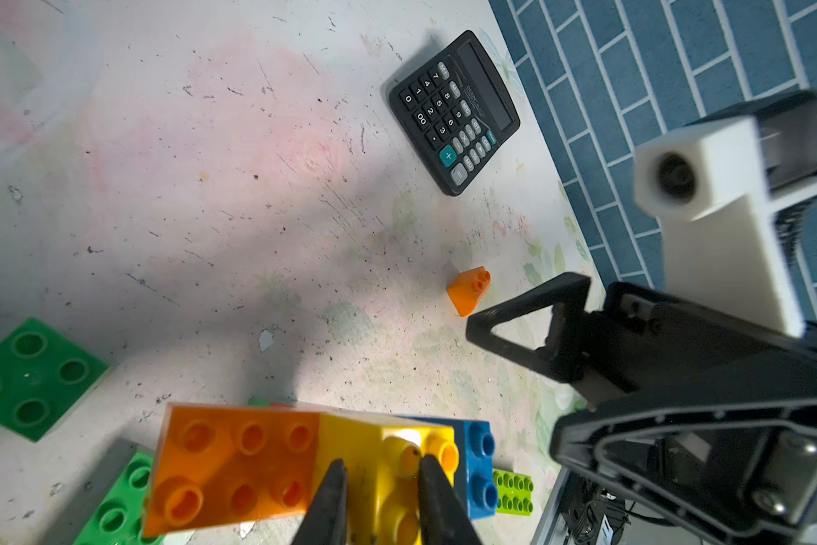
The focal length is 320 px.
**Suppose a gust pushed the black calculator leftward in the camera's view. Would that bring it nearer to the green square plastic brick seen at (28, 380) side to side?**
yes

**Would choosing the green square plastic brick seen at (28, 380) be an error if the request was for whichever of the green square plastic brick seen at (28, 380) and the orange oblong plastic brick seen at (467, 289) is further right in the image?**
yes

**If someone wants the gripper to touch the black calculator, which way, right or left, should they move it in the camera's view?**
right

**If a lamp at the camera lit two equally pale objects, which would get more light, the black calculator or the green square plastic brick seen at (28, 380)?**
the green square plastic brick

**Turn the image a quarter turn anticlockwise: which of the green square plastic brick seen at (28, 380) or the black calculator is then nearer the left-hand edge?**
the black calculator

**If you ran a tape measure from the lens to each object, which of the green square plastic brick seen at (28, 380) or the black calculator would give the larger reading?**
the black calculator

